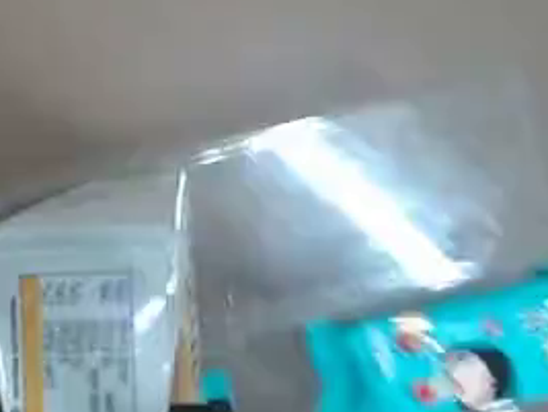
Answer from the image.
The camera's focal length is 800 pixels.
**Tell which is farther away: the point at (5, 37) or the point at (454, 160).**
The point at (5, 37).

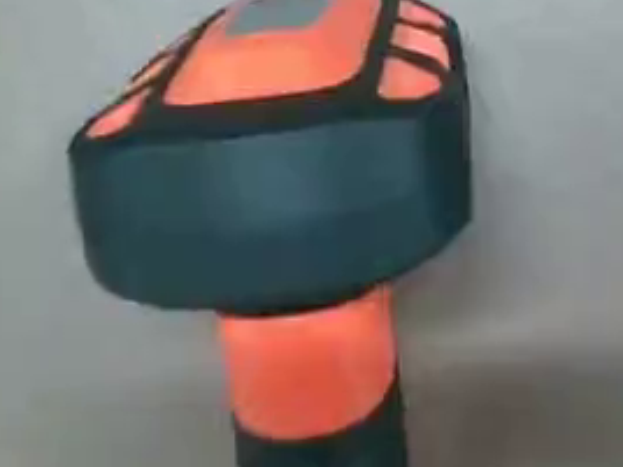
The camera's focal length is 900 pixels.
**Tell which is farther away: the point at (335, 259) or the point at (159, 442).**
The point at (159, 442).

